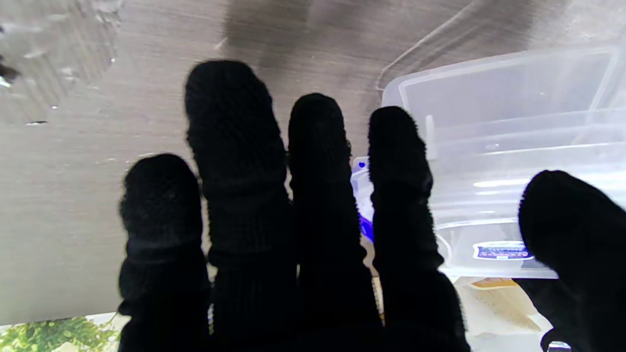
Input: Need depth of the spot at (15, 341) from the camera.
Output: 423 millimetres.
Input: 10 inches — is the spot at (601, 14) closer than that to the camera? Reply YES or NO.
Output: YES.
